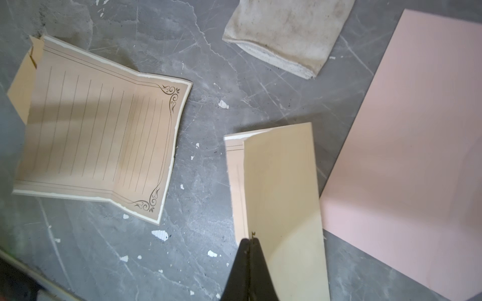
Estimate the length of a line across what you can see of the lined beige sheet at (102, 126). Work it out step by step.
Physical span ≈ 18.5 cm
Opposite edges: (85, 198), (117, 65)
Span in pixels = √((117 - 85)² + (198 - 65)²) = 137 px
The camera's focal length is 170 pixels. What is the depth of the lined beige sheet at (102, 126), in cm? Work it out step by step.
Distance = focal length × physical span / span in pixels = 170 × 18.5 / 137 = 23.0 cm
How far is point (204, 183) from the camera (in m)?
0.217
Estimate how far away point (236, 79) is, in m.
0.215
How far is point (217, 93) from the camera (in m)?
0.220
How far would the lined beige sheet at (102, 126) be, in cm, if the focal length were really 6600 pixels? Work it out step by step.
Distance = focal length × physical span / span in pixels = 6600 × 18.5 / 137 = 891.2 cm
